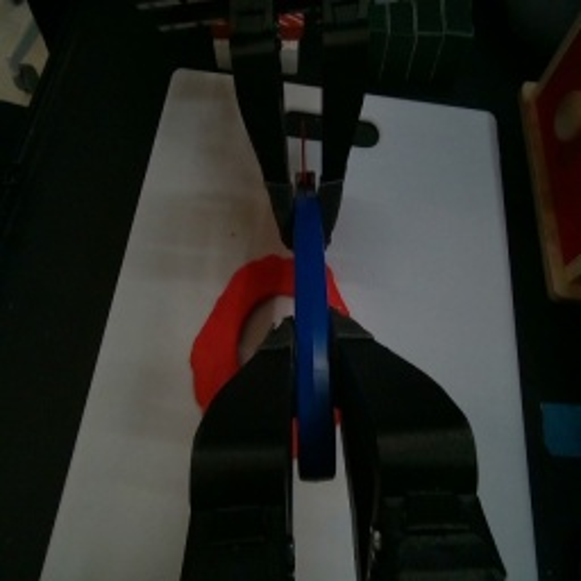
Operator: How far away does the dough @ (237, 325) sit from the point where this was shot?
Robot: About 23.3 centimeters.
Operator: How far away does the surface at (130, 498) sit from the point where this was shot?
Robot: About 20.7 centimeters.
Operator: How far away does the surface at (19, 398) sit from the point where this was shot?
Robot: About 22.4 centimeters.
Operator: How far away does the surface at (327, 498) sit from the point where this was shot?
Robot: About 20.7 centimeters.
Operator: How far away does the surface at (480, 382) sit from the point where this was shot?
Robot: About 22.9 centimeters.
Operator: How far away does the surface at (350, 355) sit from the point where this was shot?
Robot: About 10.3 centimeters.
